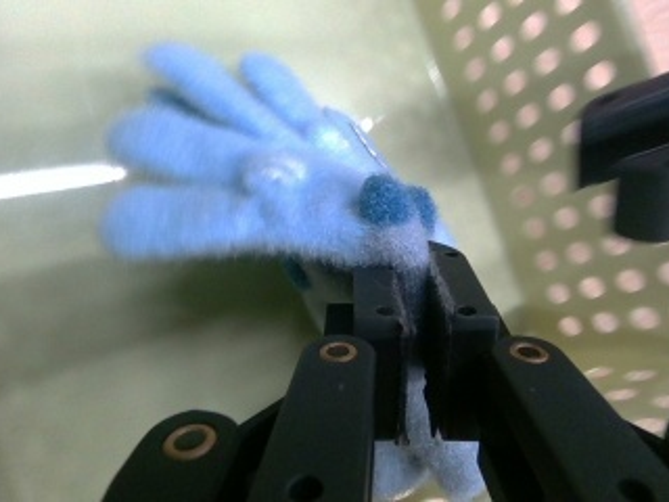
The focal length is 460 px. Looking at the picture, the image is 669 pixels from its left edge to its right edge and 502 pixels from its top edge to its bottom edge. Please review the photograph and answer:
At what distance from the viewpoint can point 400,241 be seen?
83 mm

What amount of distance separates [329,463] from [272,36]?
0.574 ft

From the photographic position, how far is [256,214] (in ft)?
0.288

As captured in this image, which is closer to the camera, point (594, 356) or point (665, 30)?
point (594, 356)

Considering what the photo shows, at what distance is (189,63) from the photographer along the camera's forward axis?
0.358 ft

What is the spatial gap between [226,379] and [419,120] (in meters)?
0.138

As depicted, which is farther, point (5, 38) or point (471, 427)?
point (5, 38)

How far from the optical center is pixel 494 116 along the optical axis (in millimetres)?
195

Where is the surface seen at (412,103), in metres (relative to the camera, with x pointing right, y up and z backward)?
(0.036, 0.068, -0.206)

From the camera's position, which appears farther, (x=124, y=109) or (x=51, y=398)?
(x=124, y=109)

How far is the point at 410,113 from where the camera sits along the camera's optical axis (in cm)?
20.4

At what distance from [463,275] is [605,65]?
12.8cm

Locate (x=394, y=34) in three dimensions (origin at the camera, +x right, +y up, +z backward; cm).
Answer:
(2.8, 10.1, -21.0)

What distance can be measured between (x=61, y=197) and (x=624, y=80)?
0.186 m

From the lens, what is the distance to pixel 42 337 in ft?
0.423

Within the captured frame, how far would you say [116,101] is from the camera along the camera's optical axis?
14.9cm

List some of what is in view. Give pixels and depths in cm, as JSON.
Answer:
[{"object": "blue glove", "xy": [268, 193], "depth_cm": 8.8}]

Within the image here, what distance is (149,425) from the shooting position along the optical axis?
0.136 m
